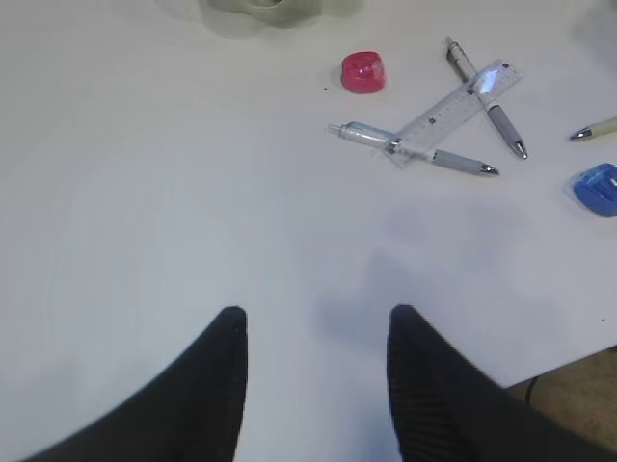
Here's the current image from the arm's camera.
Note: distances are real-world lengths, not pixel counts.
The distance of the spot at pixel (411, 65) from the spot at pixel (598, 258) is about 23.6 cm.
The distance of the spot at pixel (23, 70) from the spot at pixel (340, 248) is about 34.8 cm.
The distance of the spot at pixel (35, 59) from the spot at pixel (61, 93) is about 5.6 cm.
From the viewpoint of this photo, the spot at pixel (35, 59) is 46.2 cm away.
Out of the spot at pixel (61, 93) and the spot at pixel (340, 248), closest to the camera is the spot at pixel (340, 248).
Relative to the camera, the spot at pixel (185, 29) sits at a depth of 48.2 cm.
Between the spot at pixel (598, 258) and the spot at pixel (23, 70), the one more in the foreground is the spot at pixel (598, 258).
